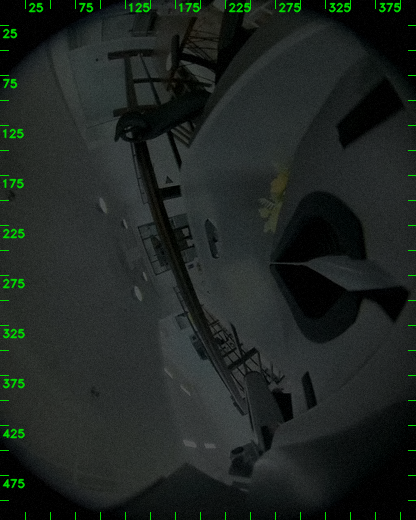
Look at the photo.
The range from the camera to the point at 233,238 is 0.233 meters.
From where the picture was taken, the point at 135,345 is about 2.746 meters away.
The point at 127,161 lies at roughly 2.995 meters from the camera.
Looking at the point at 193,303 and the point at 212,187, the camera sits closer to the point at 212,187.
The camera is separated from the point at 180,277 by 0.610 meters.
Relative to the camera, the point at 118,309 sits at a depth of 3.447 meters.
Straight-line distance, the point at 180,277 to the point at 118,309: 4.343 meters.
